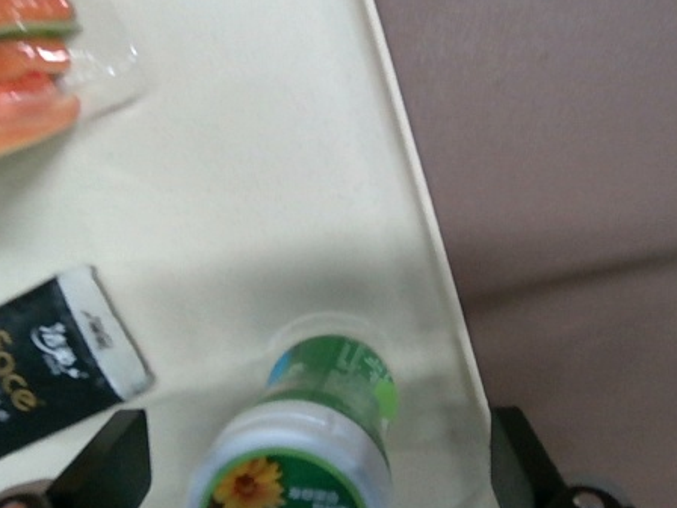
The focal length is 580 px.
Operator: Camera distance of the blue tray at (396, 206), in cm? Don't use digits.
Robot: Not visible
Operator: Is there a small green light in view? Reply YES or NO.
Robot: NO
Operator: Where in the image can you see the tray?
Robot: (248, 151)
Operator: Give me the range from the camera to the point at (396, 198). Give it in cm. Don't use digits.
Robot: Twenty-two centimetres
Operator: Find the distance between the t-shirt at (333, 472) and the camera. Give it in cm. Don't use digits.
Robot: Not in this picture
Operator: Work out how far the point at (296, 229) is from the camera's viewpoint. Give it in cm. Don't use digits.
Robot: Twenty-three centimetres
